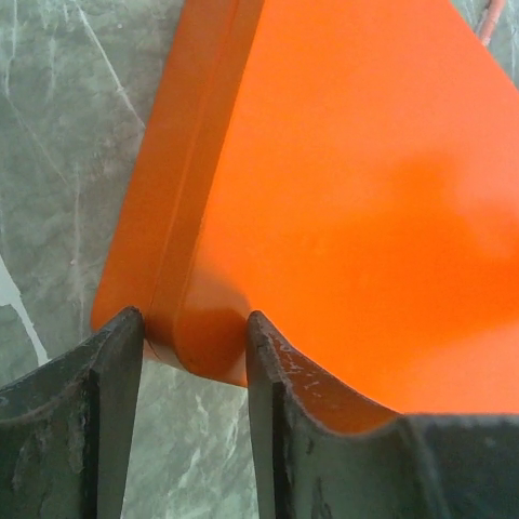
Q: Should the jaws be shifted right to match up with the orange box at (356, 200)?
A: Yes.
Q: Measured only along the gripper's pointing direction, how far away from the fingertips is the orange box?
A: Roughly 52 mm.
